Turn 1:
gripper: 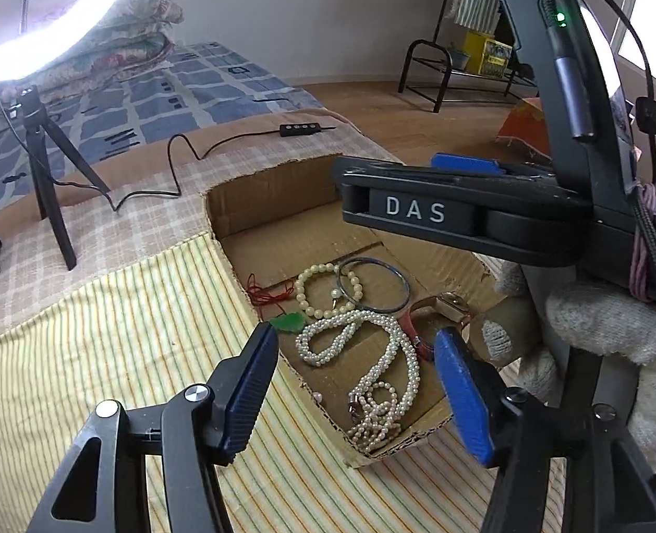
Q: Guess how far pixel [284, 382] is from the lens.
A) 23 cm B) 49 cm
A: A
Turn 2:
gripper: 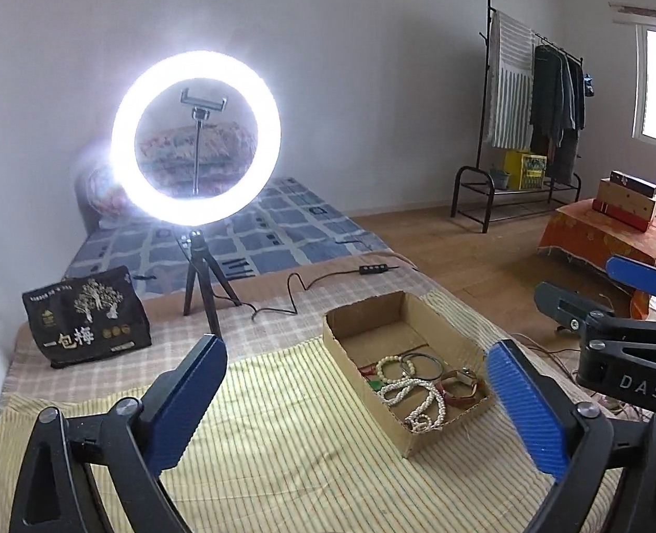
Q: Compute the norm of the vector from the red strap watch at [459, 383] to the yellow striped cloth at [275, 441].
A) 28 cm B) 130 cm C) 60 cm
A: A
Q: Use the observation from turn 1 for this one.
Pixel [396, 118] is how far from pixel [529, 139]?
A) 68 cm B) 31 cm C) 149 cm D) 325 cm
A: A
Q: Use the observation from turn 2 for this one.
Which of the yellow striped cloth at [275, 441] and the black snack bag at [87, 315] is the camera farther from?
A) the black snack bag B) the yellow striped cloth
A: A
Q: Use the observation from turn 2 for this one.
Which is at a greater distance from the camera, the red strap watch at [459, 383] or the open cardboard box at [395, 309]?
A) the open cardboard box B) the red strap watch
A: A
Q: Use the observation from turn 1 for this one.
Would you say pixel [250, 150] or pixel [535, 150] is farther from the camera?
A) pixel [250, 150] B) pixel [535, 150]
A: B
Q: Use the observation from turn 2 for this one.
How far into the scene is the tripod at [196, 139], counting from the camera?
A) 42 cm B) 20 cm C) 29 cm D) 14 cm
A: A
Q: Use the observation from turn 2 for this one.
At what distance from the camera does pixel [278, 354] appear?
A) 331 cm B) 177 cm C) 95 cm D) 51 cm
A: D
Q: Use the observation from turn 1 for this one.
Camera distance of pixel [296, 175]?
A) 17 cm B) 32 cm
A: B
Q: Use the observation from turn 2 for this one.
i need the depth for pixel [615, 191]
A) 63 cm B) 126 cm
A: B
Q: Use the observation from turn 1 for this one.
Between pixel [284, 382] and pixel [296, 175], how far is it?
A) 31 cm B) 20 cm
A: B
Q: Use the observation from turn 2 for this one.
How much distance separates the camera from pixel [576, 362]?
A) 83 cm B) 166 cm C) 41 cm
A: A
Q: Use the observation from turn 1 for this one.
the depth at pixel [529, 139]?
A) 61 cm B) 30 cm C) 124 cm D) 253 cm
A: C
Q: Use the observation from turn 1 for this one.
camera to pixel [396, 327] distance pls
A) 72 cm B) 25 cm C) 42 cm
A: B
